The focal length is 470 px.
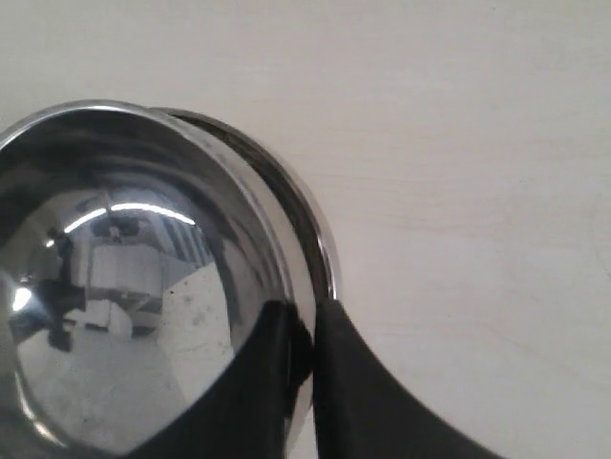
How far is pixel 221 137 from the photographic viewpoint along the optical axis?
0.229 metres

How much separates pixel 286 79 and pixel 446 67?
7.1 cm

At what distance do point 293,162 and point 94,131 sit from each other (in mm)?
97

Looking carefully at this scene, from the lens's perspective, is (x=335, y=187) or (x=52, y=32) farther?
(x=52, y=32)

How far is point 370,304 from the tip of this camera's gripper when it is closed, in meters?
0.097

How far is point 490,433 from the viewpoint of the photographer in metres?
0.200

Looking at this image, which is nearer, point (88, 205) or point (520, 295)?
point (88, 205)

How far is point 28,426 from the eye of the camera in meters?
0.170

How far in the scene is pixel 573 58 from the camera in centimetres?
19.0

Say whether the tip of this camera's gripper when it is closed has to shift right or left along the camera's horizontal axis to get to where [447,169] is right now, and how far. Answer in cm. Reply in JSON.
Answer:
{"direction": "right", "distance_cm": 6.2}

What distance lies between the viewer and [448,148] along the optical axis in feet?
0.665

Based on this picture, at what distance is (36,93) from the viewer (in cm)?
25.8

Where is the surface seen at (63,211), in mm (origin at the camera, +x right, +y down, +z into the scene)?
(-83, 0, 164)

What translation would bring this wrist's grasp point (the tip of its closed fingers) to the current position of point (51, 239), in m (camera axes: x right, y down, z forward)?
(-0.088, -0.022, 0.047)

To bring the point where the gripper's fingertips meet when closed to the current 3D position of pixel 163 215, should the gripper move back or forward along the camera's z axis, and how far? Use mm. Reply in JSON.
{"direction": "forward", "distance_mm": 32}

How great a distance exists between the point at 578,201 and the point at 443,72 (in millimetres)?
76

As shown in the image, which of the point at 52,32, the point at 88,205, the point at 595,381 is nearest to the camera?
the point at 88,205

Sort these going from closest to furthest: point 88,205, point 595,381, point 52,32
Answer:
1. point 88,205
2. point 595,381
3. point 52,32

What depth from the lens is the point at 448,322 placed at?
0.203 meters

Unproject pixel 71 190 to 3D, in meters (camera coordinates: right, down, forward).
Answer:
(-0.079, -0.007, 0.160)

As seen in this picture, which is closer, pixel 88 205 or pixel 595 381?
pixel 88 205

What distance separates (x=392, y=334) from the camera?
0.210 m

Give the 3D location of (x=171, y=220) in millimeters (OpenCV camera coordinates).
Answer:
(-43, 3, 151)

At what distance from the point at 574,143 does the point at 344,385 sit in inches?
6.32

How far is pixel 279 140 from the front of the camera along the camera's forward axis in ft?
0.730

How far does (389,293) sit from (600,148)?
10.2cm

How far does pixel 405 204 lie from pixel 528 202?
4.9 centimetres
